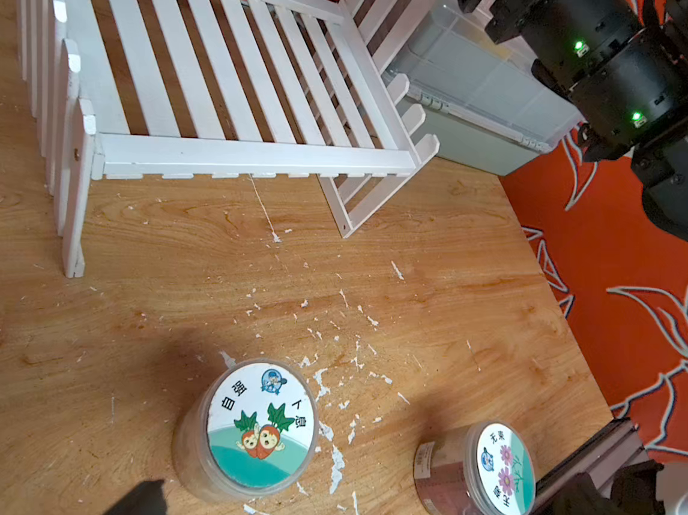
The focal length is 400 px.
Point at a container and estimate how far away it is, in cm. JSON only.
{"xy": [245, 435], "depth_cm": 26.0}
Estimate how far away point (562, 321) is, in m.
0.726
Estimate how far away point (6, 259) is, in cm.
30.1
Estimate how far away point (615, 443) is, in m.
0.648
